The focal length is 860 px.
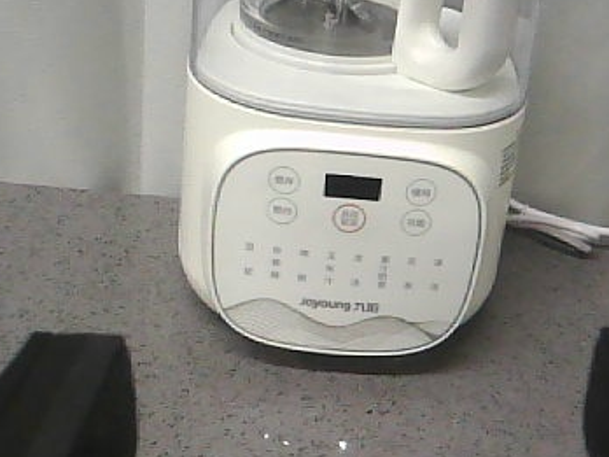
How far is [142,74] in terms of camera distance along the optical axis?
65.3 centimetres

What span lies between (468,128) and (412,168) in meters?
0.038

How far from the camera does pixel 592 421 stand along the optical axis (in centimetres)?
10.7

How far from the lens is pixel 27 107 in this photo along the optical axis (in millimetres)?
660

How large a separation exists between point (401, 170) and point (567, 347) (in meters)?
0.199

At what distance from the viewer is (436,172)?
0.453m

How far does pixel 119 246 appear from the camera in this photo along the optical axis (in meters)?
0.635

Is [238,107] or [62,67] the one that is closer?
[238,107]

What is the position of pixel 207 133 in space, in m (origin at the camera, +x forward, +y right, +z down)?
(0.476, -0.053, -0.052)

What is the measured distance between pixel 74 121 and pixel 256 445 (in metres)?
0.309

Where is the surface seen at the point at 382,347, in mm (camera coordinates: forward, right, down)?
(513, 46, 70)

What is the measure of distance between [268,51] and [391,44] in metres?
0.070

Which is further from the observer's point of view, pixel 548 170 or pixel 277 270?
pixel 548 170

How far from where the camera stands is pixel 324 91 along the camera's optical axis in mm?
458

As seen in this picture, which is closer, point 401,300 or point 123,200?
point 401,300

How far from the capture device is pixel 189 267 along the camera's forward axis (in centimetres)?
53.2

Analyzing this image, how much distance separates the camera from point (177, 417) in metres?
0.498

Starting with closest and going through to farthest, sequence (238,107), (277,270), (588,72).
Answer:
(238,107) → (277,270) → (588,72)

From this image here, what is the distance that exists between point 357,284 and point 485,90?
131 mm

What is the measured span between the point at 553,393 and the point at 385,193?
17.5cm

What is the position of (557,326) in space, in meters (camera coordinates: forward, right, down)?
(0.584, 0.171, 0.066)

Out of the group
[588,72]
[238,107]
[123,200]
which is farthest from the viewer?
[123,200]

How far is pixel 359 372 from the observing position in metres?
0.534
